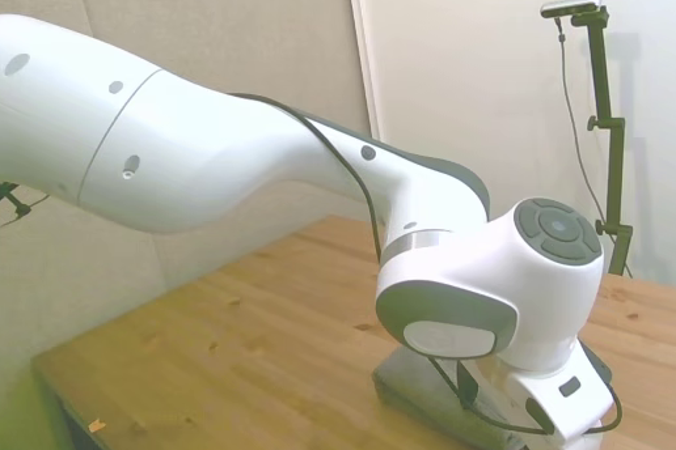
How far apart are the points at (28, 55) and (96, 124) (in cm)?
5.6
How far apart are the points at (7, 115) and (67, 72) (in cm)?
4.0
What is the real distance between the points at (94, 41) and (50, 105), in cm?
5.7
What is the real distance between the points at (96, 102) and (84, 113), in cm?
0.9
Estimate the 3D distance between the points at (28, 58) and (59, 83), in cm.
2.3
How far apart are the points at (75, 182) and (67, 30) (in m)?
0.100
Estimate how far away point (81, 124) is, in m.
0.306
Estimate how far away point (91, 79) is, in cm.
31.3
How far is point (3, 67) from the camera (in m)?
0.299
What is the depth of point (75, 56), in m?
0.316
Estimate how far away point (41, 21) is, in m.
0.329
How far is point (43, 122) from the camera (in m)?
0.302
